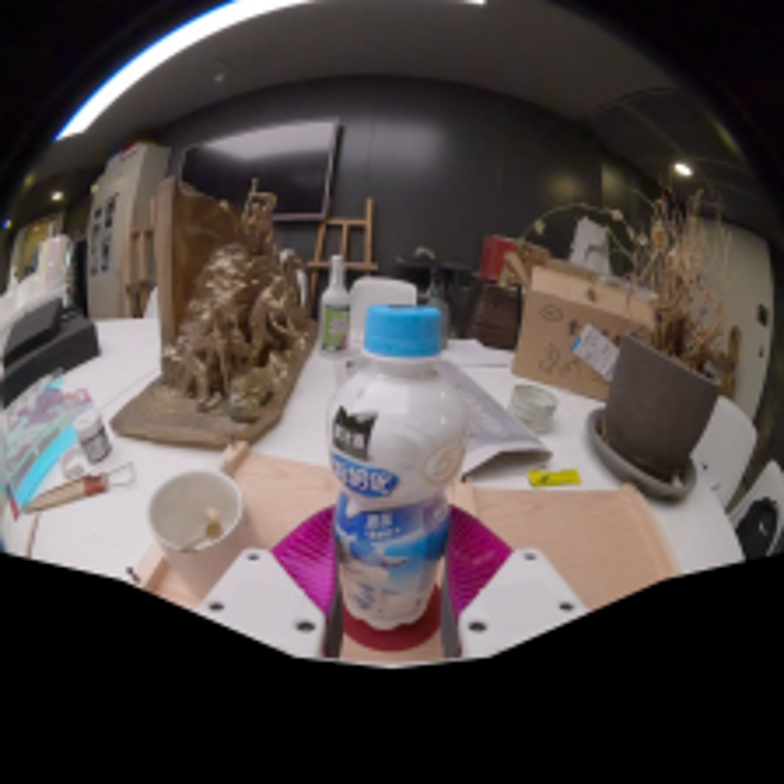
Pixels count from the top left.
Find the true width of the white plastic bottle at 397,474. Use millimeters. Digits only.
45
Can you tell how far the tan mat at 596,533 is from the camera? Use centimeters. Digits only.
27.2
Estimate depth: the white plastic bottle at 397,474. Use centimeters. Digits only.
9.6
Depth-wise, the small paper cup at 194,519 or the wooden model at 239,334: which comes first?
small paper cup
